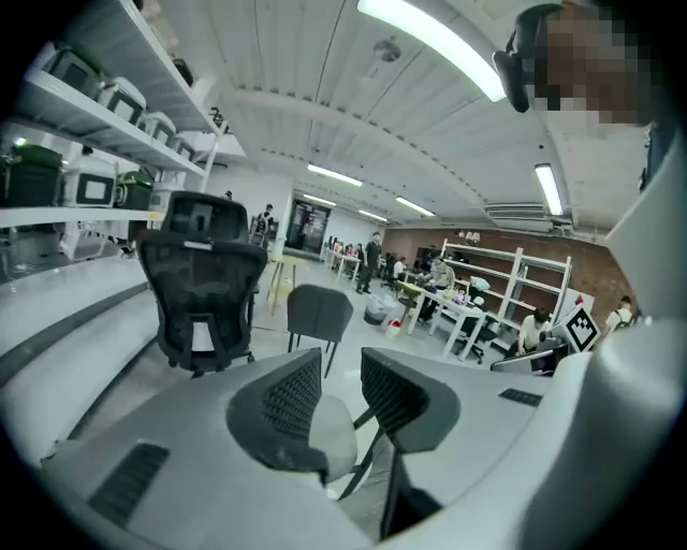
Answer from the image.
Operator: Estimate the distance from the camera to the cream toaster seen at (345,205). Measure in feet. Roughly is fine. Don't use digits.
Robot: not in this picture
